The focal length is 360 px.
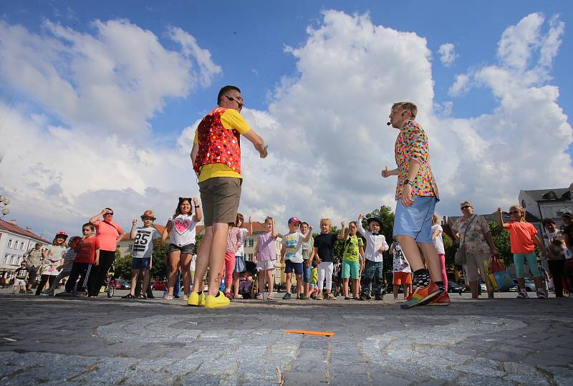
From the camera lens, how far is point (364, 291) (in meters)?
8.69

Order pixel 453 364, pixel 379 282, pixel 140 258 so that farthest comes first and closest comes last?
pixel 379 282, pixel 140 258, pixel 453 364

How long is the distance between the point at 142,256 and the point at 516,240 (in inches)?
332

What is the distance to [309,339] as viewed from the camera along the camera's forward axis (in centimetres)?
203

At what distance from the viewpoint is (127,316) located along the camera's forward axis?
302 cm

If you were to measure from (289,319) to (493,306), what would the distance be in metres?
3.47

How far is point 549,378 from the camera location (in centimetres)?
138

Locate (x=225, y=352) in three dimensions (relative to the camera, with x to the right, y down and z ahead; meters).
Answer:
(-0.29, 0.76, 1.69)

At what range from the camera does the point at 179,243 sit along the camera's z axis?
7.08 m

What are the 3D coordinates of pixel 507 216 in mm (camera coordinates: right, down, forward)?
(45349, 4851, 73125)

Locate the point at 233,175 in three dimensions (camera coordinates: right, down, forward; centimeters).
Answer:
(-61, -20, 407)

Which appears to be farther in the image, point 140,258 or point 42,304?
point 140,258

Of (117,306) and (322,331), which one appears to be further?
(117,306)

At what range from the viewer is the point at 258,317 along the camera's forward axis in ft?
9.90

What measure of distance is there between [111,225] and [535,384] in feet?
27.1

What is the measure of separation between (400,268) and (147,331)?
756 cm

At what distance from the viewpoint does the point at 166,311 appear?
3561 mm

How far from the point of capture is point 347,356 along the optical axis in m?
1.65

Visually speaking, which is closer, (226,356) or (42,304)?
(226,356)

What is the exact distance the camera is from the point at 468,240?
809 centimetres

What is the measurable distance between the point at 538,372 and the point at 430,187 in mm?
3230

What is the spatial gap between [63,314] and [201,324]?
5.07ft

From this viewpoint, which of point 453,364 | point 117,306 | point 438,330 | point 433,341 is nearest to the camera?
point 453,364
